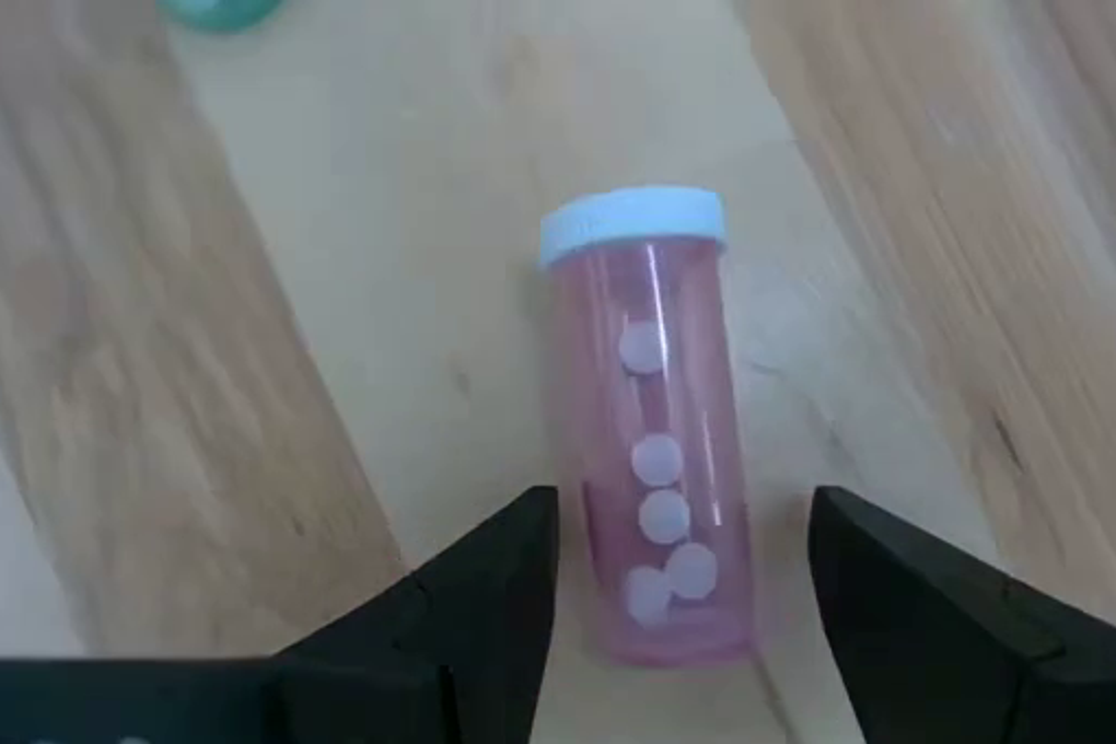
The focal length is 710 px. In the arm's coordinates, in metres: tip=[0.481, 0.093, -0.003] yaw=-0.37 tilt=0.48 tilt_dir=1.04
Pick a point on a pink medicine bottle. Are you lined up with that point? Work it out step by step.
Pink medicine bottle: pixel (633, 239)
Spot straight below the gripper: (689, 517)
Error right in the picture ≈ -0.010 m
Error up in the picture ≈ 0.038 m
Picture right, in the arm's axes = (cos(yaw), sin(yaw)) = (cos(-0.37), sin(-0.37)) = (0.932, -0.362)
Picture up, in the arm's axes = (-sin(yaw), cos(yaw)) = (0.362, 0.932)
Move = error right × picture right + error up × picture up = -0.010 × (0.932, -0.362) + 0.038 × (0.362, 0.932) = (0.004, 0.039) m
Target = tip + move = (0.481, 0.093) + (0.004, 0.039) = (0.485, 0.132) m
Length of the move = √(0.004² + 0.039²) = 0.039 m
Lined up (within 0.02 m)? 0.039 ≥ 0.02, so no
